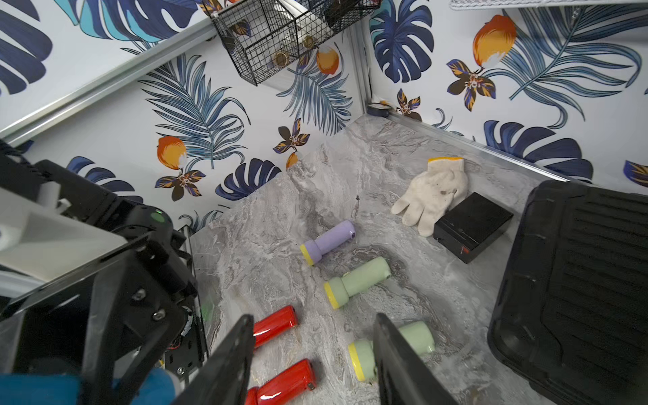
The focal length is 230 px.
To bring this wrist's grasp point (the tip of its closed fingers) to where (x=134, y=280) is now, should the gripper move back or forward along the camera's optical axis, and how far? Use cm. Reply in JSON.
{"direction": "forward", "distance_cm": 4.9}

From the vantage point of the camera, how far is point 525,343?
25.3cm

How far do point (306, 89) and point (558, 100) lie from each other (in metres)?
0.578

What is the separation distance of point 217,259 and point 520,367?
59.4 cm

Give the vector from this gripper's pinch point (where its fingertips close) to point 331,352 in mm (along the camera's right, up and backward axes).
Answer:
(29, -189, -281)

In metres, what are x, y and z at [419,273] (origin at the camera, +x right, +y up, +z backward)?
(0.190, -0.127, -0.410)

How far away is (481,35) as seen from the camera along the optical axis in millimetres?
447

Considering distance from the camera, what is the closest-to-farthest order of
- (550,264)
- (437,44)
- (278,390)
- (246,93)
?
1. (550,264)
2. (278,390)
3. (437,44)
4. (246,93)

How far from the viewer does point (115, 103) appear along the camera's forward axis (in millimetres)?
504

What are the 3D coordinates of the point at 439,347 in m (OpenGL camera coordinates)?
(0.187, -0.207, -0.335)

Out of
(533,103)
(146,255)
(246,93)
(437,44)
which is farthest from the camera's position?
(246,93)

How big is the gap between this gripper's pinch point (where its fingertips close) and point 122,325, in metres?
0.113

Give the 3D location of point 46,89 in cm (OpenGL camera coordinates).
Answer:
(-52.0, 19.7, -43.8)

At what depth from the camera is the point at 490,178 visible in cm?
48.2

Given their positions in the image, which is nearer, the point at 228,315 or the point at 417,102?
the point at 228,315

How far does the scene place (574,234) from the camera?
0.993 feet

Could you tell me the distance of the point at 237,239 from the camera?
0.616 meters

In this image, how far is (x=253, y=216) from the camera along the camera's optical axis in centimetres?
65.5

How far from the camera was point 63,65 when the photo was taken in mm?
437

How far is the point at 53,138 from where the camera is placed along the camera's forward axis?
1.572 feet

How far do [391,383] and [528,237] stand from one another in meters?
0.366

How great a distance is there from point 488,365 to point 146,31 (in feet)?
2.671

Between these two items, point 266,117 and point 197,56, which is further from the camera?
point 266,117

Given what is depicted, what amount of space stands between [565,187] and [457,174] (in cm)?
16.6

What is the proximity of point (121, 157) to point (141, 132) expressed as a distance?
0.076 meters

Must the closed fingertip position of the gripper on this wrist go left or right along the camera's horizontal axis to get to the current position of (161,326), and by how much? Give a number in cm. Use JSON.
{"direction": "left", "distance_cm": 10.5}
